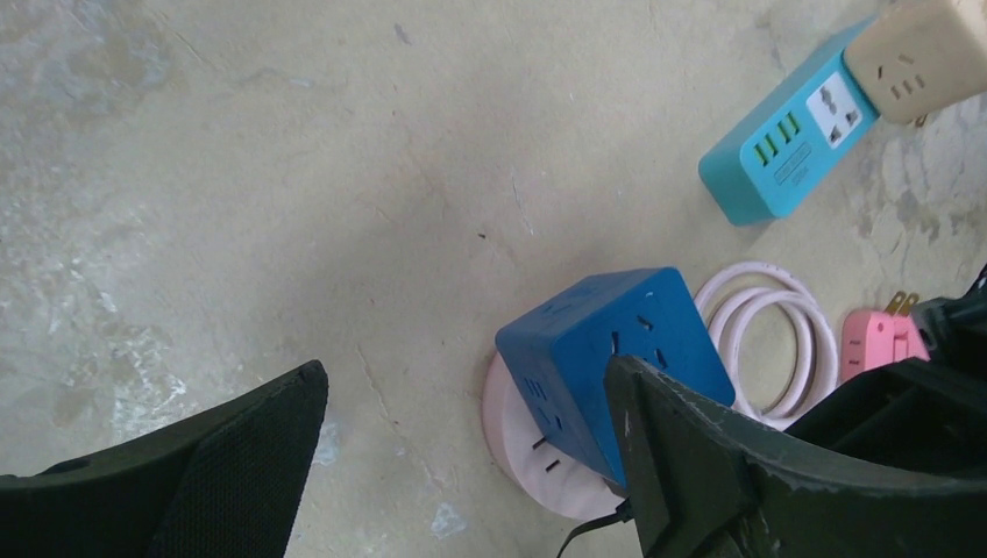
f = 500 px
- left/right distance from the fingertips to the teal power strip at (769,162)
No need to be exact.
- Right by 0.15 meters
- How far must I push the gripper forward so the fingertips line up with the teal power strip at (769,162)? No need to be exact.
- About 0.15 meters
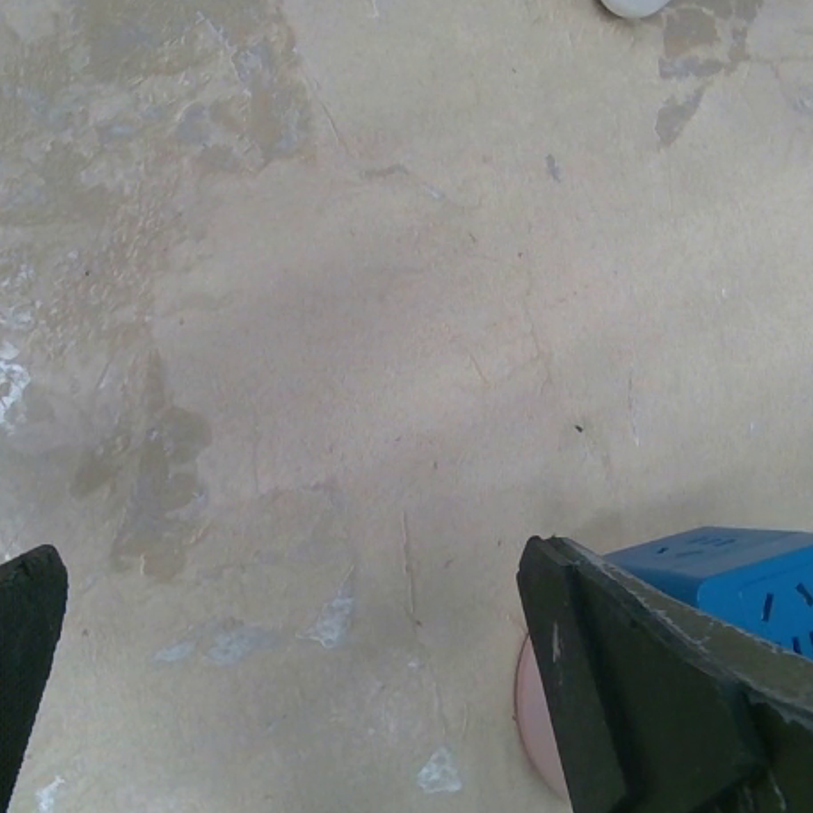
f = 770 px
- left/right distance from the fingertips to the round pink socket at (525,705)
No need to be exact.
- Right by 0.07 meters
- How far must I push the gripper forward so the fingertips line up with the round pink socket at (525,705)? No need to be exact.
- About 0.03 meters
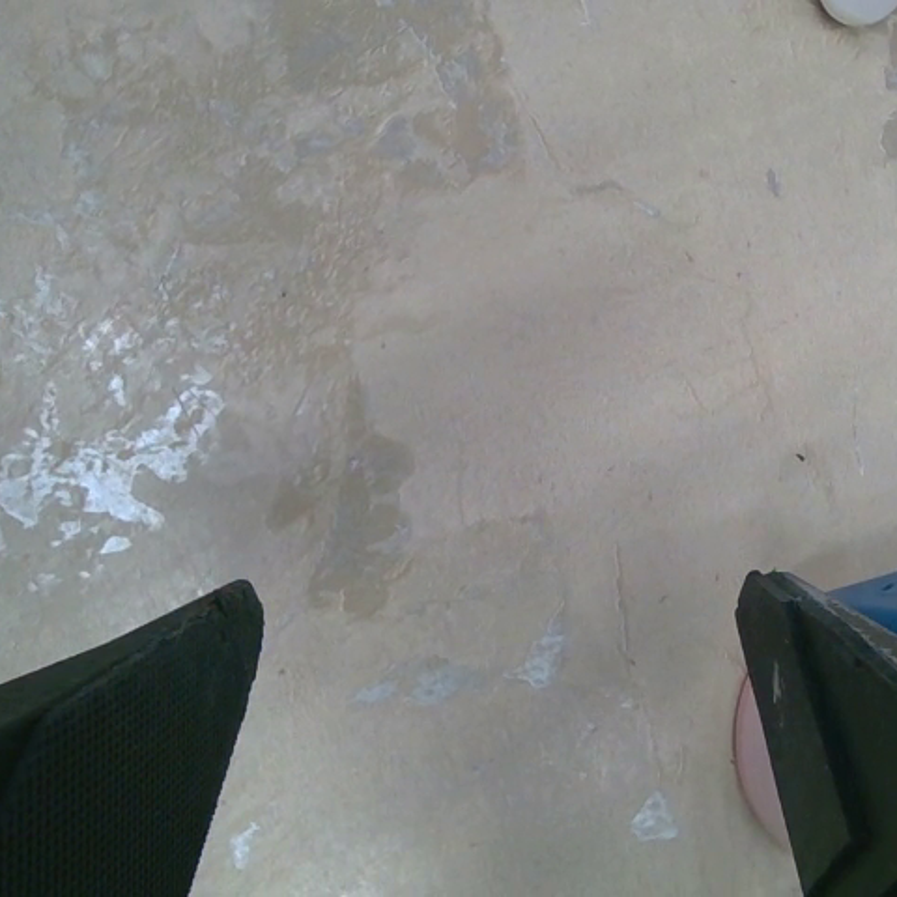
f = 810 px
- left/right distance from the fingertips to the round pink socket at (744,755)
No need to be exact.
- Right by 0.07 meters
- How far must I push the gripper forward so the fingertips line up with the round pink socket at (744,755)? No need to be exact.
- About 0.03 meters
